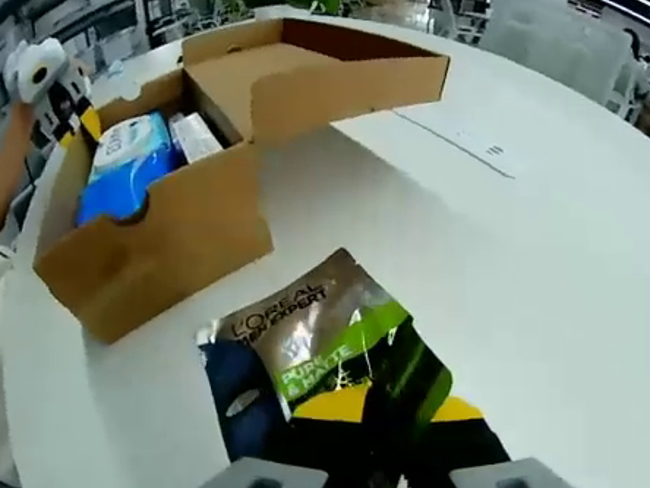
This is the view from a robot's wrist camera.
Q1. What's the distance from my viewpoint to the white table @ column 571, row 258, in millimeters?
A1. 200

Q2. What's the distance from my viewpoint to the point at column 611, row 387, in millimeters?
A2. 124

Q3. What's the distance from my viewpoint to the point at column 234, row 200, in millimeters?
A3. 177

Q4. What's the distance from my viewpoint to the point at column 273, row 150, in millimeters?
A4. 328

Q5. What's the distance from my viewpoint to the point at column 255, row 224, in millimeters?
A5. 199

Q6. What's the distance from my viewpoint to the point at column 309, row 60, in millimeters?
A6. 294

